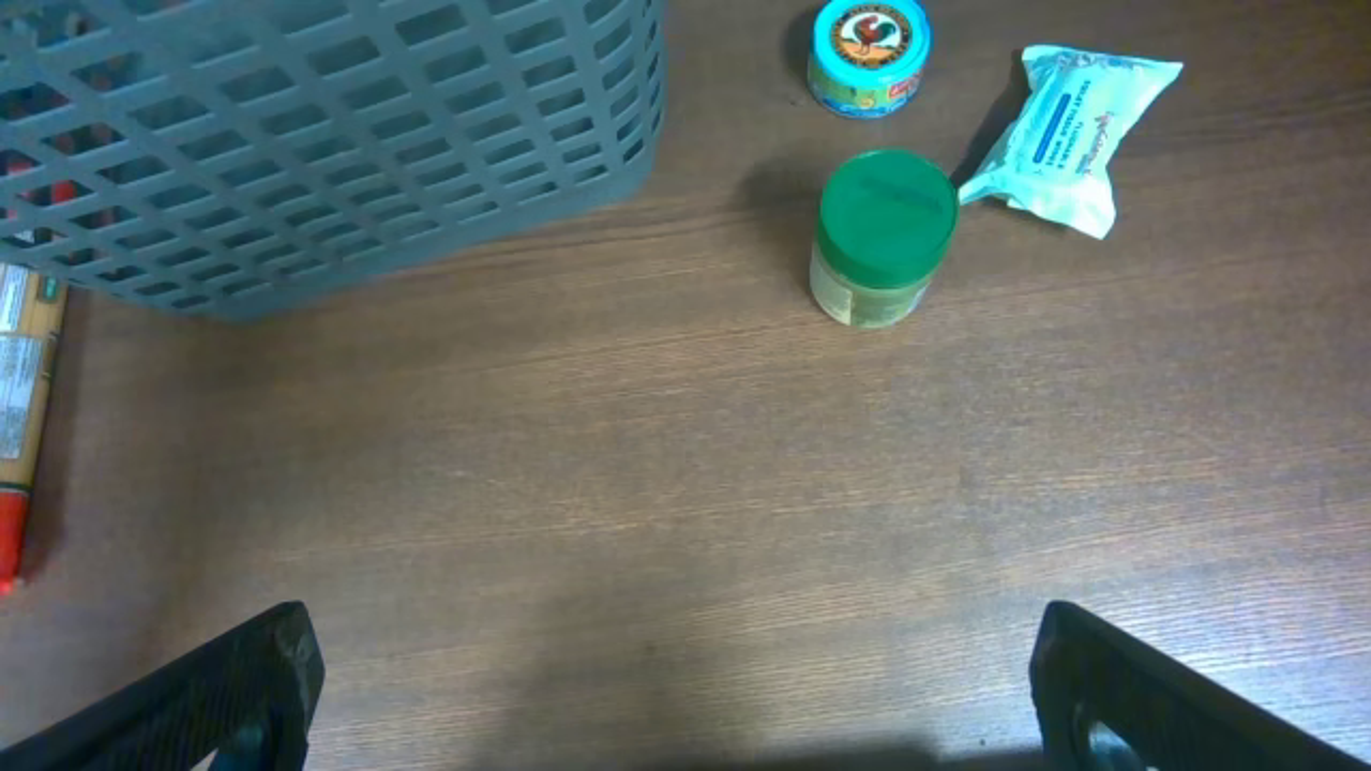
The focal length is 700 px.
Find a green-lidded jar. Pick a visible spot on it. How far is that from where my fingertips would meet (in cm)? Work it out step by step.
Where the fingertips would meet: at (677, 638), depth ≈ 9.5 cm
Green-lidded jar: at (887, 206), depth ≈ 33.9 cm
Forward = object depth − fingertip depth = 33.9 − 9.5 = 24.4 cm
Right of the fingertips ≈ 10.2 cm
Down from the fingertips ≈ -12.1 cm
Straight-line distance = √(forward² + right² + down²) = √(24.4² + 10.2² + (-12.1)²) = 29.1 cm
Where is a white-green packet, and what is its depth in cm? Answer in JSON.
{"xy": [1097, 88], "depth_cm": 39.9}
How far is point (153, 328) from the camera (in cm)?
46.7
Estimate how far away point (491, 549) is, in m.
0.40
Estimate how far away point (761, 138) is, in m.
0.46
